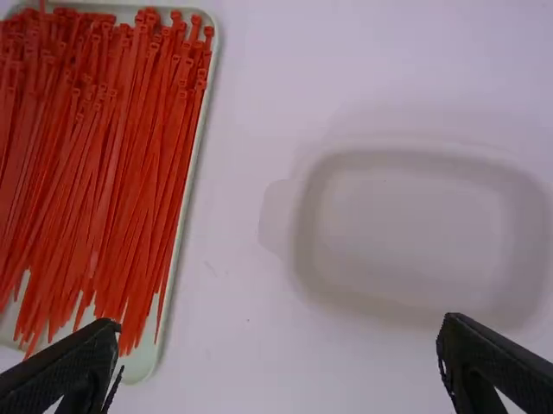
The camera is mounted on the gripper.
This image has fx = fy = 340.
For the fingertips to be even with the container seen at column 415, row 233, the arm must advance 0.18 m.
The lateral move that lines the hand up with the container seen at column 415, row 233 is 0.11 m to the right.
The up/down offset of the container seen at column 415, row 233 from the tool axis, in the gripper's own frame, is 0.07 m down.
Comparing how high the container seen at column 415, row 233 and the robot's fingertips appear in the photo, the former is higher.
